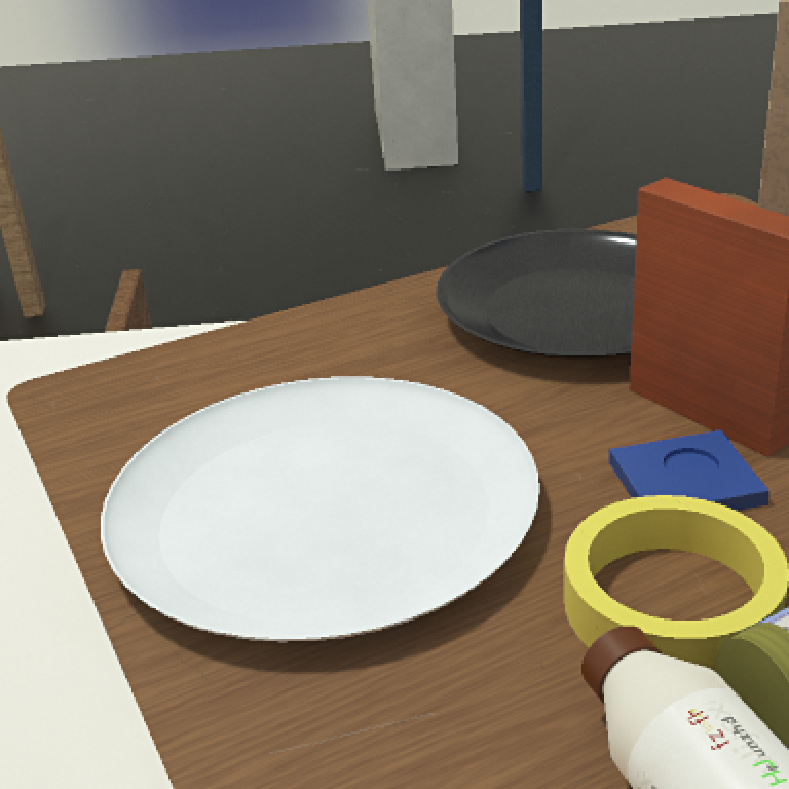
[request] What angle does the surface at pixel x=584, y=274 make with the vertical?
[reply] 88°
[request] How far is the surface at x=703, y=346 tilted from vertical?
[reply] 0°
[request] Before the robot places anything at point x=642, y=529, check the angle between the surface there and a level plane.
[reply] 90°
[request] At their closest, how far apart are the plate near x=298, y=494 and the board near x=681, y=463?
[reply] 1.8 in
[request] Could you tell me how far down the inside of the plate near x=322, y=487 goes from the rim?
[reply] 0.6 in
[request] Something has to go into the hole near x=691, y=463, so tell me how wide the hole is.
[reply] 1.1 in
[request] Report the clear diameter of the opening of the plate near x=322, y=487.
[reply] 8.3 in
